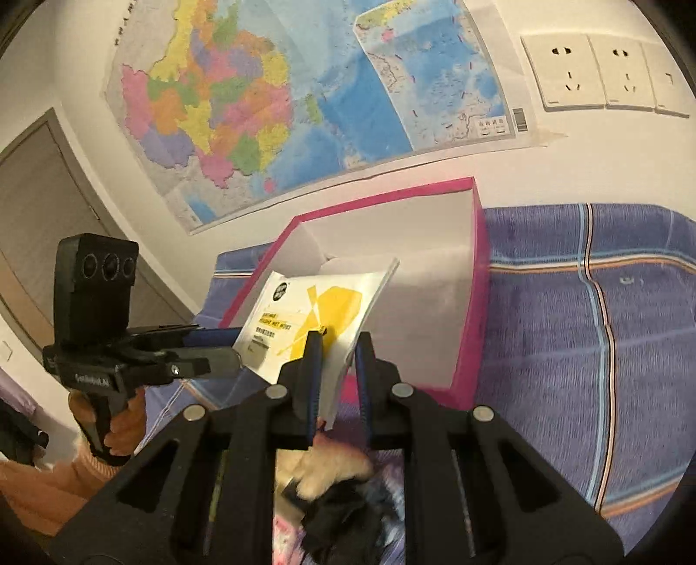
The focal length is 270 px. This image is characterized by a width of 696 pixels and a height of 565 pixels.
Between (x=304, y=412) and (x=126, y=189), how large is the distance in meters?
1.257

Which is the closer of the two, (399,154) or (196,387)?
(399,154)

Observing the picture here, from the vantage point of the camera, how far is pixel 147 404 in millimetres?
456

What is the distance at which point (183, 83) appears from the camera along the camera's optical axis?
13.94 inches

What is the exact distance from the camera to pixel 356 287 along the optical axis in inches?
5.41

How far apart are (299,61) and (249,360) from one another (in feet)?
1.153

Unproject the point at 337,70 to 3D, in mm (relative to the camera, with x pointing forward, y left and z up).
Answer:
(261, 1, 251)

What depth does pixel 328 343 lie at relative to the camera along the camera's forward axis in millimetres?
129

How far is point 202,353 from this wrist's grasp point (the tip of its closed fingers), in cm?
8.0

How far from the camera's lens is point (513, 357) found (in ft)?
0.704

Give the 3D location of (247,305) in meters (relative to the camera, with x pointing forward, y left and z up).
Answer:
(0.358, 0.125, -0.044)

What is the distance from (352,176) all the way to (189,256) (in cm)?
85.3

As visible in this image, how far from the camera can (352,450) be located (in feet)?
0.602

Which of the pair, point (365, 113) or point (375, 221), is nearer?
point (365, 113)

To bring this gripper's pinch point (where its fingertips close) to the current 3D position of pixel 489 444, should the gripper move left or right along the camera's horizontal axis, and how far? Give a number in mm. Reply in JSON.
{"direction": "right", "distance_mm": 41}

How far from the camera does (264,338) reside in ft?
0.564

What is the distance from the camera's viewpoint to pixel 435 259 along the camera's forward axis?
1.178 ft

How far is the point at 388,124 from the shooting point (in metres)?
0.294

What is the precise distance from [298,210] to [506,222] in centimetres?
35.4

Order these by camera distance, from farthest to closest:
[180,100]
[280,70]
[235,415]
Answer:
[180,100], [280,70], [235,415]

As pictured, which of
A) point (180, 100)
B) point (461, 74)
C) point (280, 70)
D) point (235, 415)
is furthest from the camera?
point (180, 100)

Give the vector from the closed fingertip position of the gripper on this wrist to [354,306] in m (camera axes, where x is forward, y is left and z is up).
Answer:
(0.001, -0.007, 0.021)

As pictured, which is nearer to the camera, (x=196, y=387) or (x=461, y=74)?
(x=461, y=74)

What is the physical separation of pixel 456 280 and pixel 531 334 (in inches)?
4.79

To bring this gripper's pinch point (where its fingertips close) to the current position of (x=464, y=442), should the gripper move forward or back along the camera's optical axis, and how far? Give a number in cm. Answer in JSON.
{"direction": "back", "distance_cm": 6.6}

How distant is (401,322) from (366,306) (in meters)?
0.208

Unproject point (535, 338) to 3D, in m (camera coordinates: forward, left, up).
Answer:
(0.212, -0.200, -0.066)
